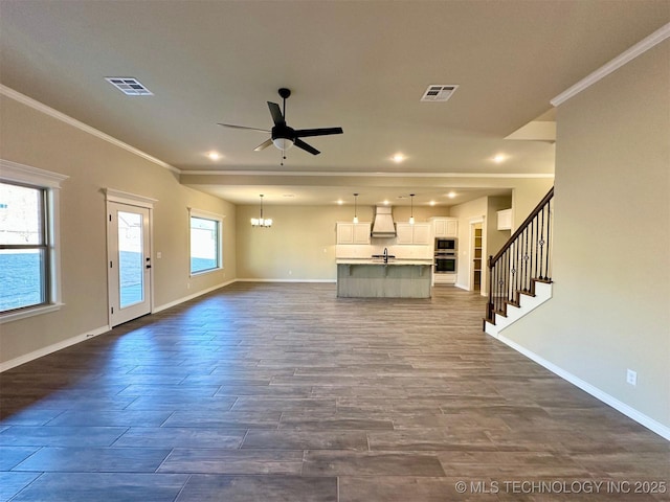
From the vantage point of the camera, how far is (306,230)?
1034 centimetres

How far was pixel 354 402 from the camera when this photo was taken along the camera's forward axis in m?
2.59

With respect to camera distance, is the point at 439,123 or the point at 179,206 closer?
the point at 439,123

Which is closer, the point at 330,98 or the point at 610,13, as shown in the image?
the point at 610,13

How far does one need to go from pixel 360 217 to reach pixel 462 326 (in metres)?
5.99

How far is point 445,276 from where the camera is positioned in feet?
32.8

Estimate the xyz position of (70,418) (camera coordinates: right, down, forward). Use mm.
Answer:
(-2115, 1344, 2312)

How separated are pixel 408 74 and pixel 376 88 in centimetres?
37

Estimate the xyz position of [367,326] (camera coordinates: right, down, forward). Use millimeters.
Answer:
(565, 1301, 4953)

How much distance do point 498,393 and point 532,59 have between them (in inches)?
119

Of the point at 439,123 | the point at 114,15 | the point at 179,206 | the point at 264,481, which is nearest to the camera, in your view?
the point at 264,481

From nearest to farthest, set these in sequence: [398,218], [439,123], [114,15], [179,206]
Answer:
[114,15]
[439,123]
[179,206]
[398,218]

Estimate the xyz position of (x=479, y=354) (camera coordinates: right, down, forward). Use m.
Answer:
(1.87, 1.33, 3.73)

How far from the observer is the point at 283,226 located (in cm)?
1035

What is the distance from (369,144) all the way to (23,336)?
5.12 metres

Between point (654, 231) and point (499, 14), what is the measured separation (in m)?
1.99

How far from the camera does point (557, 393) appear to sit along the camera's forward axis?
2746mm

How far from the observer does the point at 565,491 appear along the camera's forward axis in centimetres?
168

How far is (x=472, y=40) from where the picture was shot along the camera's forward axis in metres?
2.26

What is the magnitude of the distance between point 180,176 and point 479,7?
6461mm

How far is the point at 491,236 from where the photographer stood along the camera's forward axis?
785 centimetres

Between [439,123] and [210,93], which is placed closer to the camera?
[210,93]

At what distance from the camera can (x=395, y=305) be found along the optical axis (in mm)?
6660
